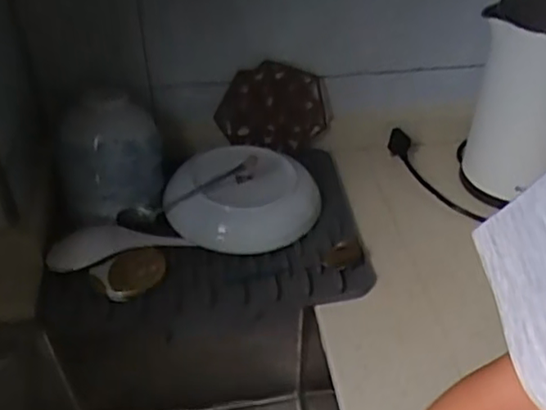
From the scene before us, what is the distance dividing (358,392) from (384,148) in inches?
14.52

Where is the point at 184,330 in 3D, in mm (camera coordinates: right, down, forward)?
(-92, 130, 667)

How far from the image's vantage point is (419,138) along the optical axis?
0.879 metres

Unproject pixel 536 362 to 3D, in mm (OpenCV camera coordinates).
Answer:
(135, 81, 324)

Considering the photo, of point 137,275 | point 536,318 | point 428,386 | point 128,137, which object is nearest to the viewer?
point 536,318

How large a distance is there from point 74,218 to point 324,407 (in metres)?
0.384

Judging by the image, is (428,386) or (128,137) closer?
(428,386)

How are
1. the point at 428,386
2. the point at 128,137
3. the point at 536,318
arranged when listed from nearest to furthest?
the point at 536,318
the point at 428,386
the point at 128,137

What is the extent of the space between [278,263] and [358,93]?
0.253 m

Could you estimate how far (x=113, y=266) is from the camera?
69.6 centimetres

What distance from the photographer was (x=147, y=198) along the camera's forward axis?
76.7cm

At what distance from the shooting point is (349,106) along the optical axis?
2.686 ft

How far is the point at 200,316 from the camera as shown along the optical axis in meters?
0.658

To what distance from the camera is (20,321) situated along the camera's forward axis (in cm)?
67.4

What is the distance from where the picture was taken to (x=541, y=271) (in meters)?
0.329

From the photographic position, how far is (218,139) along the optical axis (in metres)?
0.816

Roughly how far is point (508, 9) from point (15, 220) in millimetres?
584

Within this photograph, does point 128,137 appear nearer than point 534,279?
No

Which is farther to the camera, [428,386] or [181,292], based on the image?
[181,292]

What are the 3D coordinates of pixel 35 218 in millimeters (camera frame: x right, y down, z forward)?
(-259, 15, 708)

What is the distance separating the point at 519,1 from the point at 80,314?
0.586m

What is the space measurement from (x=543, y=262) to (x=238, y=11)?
1.763 feet

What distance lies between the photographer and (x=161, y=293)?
2.228 feet
